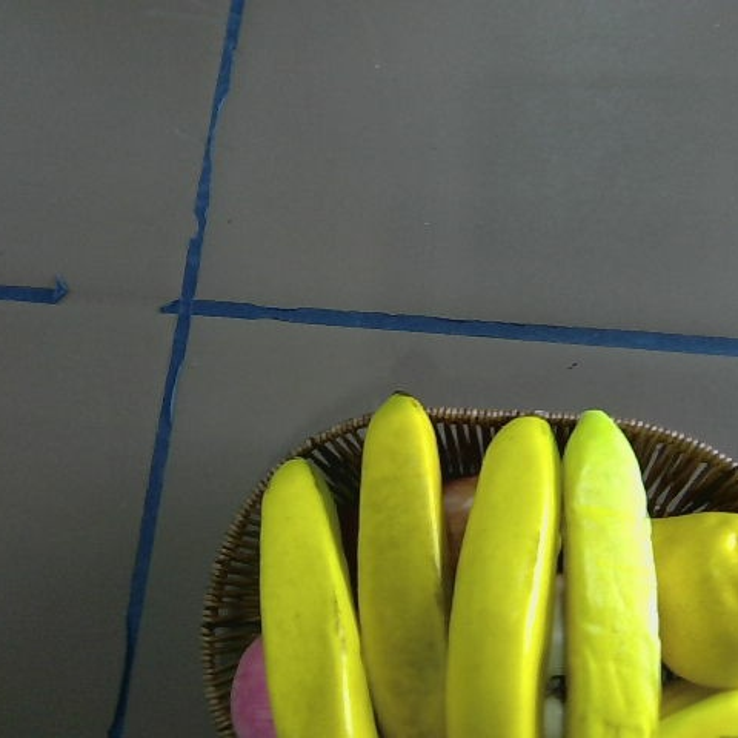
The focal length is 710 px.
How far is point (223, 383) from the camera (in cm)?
43.8
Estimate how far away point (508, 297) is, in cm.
41.5
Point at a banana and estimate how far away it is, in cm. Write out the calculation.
Location: (317, 677)
Edges: (261, 611), (350, 595)
Span in the image = √((350 - 261)² + (611 - 595)²) = 90 px
Actual span ≈ 3.9 cm
Distance = focal length × actual span / span in the image = 710 × 3.9 / 90 = 30.8 cm
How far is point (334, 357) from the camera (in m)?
0.428
